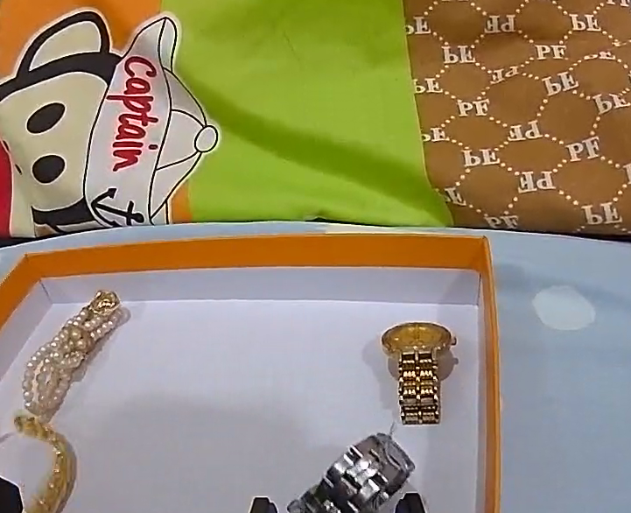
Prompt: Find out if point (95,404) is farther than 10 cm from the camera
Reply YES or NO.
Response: YES.

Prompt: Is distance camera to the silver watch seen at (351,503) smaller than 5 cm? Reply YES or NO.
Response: NO.

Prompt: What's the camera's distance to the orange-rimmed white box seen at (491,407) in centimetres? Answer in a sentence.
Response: The range from the camera to the orange-rimmed white box seen at (491,407) is 13.3 cm.

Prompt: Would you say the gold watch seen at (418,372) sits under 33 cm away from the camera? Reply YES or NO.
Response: YES.

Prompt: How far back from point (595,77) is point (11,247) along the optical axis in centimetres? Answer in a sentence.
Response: The range offset of point (11,247) beyond point (595,77) is 4.8 cm.

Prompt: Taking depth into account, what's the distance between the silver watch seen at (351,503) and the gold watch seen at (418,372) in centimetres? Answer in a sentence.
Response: As the crow flies, the silver watch seen at (351,503) to the gold watch seen at (418,372) is 5.5 cm.

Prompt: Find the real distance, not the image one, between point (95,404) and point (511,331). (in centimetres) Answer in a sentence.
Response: The Euclidean distance from point (95,404) to point (511,331) measures 15.8 cm.

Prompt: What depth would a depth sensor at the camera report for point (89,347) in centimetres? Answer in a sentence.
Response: By my estimate, point (89,347) is 21.2 cm from the camera.

